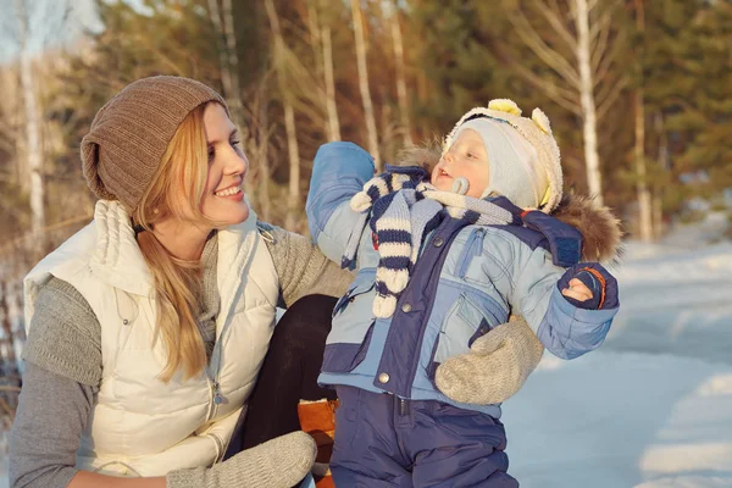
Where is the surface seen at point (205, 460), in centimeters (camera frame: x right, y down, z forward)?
(-37, 49, 185)

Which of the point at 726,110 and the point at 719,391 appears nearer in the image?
the point at 719,391

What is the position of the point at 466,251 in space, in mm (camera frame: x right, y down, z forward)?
(228, 18, 1840)

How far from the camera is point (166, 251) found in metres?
1.89

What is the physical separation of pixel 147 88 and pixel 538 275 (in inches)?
37.2

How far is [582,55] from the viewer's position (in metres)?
12.0

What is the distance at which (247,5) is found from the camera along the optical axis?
58.5 feet

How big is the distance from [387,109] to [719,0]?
6680 millimetres

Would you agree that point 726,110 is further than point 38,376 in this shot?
Yes

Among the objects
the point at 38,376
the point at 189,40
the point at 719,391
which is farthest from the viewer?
the point at 189,40

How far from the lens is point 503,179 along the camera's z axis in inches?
78.8

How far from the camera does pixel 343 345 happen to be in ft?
6.14

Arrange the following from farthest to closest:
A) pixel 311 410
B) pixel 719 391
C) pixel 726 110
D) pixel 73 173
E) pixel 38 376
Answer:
pixel 726 110 > pixel 73 173 > pixel 719 391 > pixel 311 410 > pixel 38 376

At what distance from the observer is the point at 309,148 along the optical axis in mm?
19625

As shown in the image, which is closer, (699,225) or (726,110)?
(726,110)

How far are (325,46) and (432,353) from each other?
620 inches

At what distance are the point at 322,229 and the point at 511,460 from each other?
1.17 m

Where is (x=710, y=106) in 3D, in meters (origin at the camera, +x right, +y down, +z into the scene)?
(5.50, -2.19, 12.95)

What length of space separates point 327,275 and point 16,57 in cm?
1225

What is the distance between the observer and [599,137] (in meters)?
15.9

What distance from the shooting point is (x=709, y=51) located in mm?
12789

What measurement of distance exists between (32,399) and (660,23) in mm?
14989

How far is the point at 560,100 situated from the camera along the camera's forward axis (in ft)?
44.1
